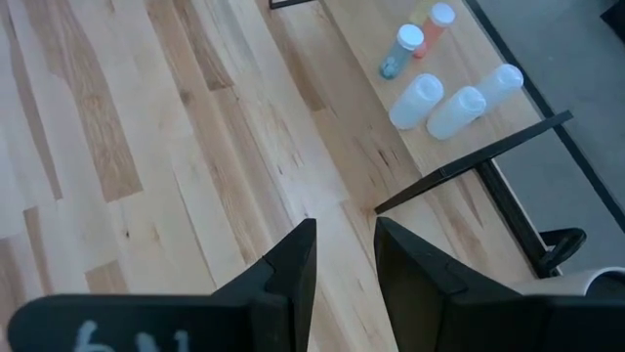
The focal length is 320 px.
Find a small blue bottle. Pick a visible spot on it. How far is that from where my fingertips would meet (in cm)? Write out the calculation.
Where the fingertips would meet: pixel (347, 232), depth ≈ 10.9 cm
Small blue bottle: pixel (408, 42), depth ≈ 31.9 cm
Ahead = object depth − fingertip depth = 31.9 − 10.9 = 21.0 cm
Right of the fingertips ≈ 8.2 cm
Down from the fingertips ≈ -15.5 cm
Straight-line distance = √(ahead² + right² + down²) = √(21.0² + 8.2² + (-15.5)²) = 27.4 cm
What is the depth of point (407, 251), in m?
0.08
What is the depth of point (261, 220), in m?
0.44
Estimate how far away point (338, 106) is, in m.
0.53
